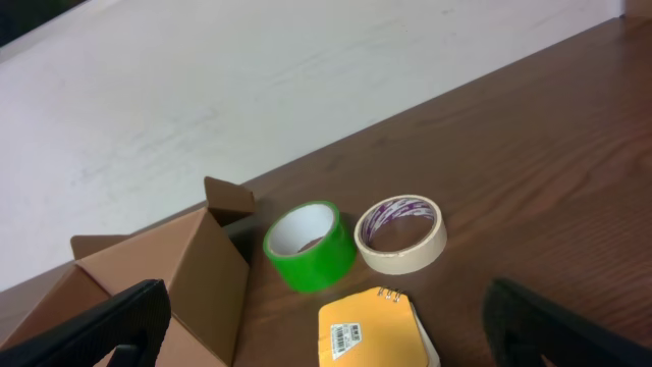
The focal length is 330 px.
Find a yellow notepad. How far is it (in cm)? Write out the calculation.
Pixel: (372, 334)
Edges: (319, 327), (422, 327)
Size in pixels = 422 − 319 = 103 px
Real size ≈ 8.5 cm
Distance = focal length × real size / size in pixels = 330 × 8.5 / 103 = 27.2 cm
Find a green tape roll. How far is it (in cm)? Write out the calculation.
Pixel: (313, 268)
Edges: (275, 265), (345, 230)
Size in pixels = √((345 − 275)² + (265 − 230)²) = 78 px
Real size ≈ 7.8 cm
Distance = focal length × real size / size in pixels = 330 × 7.8 / 78 = 33.0 cm
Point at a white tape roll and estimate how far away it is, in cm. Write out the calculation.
Pixel: (403, 261)
Edges: (359, 249), (442, 221)
Size in pixels = √((442 − 359)² + (249 − 221)²) = 88 px
Real size ≈ 8.3 cm
Distance = focal length × real size / size in pixels = 330 × 8.3 / 88 = 31.1 cm
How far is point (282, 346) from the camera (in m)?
0.297
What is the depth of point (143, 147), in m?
0.590
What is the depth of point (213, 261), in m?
0.338
